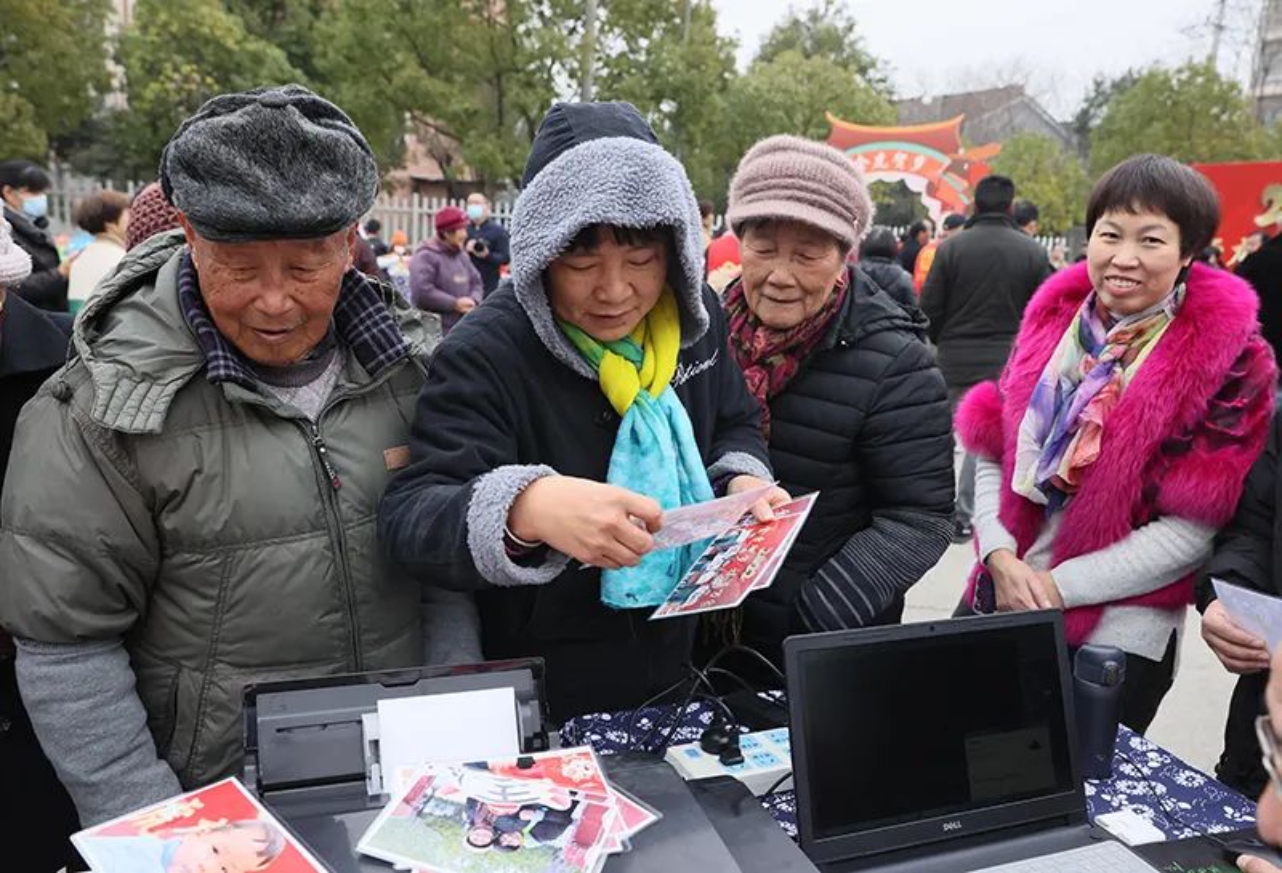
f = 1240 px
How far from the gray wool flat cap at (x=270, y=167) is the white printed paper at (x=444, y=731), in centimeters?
Best guess: 60.6 cm.
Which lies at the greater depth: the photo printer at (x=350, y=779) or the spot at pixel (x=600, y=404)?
The spot at pixel (x=600, y=404) is deeper.
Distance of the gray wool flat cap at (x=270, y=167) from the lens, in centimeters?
Maybe 127.3 cm.
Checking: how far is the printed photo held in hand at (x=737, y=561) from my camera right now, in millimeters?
It's about 1444 mm away.
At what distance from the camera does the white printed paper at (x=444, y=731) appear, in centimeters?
Looks like 126.9 cm.
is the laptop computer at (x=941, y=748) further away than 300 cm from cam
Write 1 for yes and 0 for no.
0
